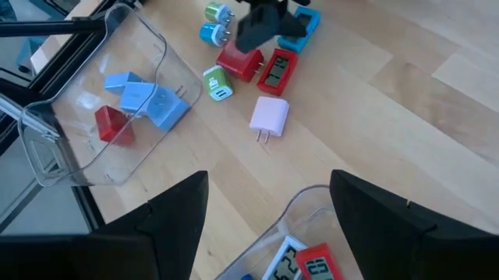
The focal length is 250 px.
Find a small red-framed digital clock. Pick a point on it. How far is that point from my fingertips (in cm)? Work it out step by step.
Where the fingertips would meet: pixel (273, 181), depth ≈ 10.9 cm
Small red-framed digital clock: pixel (276, 75), depth ≈ 35.5 cm
Forward = object depth − fingertip depth = 35.5 − 10.9 = 24.6 cm
Right of the fingertips ≈ 2.9 cm
Down from the fingertips ≈ -10.8 cm
Distance = √(forward² + right² + down²) = √(24.6² + 2.9² + (-10.8)²) = 27.0 cm
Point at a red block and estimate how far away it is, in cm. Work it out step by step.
Location: (239, 63)
Opposite edges: (223, 49), (256, 69)
Apparent size = √((256 − 223)² + (69 − 49)²) = 39 px
True size ≈ 6.1 cm
Depth = focal length × true size ÷ apparent size = 250 × 6.1 ÷ 39 = 39.1 cm
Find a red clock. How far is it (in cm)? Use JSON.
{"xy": [314, 259], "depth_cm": 25.4}
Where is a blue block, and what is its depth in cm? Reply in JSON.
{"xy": [117, 80], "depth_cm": 42.1}
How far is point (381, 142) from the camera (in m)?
0.293
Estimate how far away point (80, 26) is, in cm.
50.8
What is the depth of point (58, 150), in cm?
49.6
